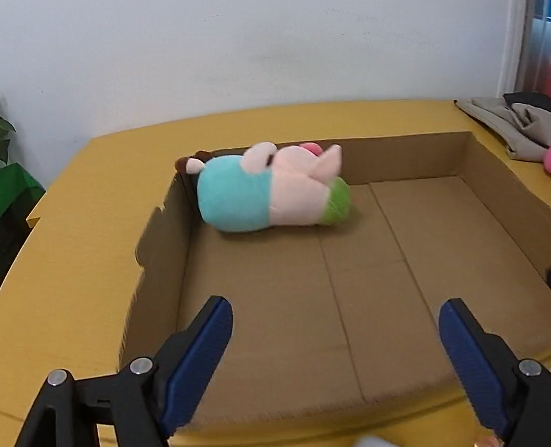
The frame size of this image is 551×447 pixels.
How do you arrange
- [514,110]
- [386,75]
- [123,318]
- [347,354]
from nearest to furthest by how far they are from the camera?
[347,354] → [123,318] → [514,110] → [386,75]

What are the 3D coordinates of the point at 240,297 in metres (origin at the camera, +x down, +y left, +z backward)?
(0.080, 0.040, -0.343)

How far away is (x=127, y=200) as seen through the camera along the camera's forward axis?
543mm

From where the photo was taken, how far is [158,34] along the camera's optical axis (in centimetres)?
69.5

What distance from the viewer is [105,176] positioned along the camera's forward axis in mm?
629

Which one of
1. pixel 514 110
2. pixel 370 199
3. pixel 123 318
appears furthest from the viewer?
pixel 514 110

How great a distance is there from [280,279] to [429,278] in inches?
6.65

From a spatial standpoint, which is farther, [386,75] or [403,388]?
[386,75]

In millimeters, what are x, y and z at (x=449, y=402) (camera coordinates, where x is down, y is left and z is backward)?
(162, -144, -220)

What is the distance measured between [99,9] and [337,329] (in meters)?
0.921

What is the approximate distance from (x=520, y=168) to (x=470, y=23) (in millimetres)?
529

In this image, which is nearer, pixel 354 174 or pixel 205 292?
pixel 205 292

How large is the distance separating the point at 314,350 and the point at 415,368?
0.314ft

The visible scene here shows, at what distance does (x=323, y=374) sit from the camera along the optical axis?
264 millimetres

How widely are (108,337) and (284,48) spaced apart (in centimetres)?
75.1

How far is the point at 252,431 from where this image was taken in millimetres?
231

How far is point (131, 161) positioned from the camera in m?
0.672

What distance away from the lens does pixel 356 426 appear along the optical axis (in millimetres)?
223

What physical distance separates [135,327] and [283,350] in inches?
5.39

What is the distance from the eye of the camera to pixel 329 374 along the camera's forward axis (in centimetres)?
26.3

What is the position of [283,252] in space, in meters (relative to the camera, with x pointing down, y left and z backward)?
(0.035, -0.009, -0.391)

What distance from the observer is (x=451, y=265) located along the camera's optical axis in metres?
0.340

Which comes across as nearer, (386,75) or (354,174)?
(354,174)
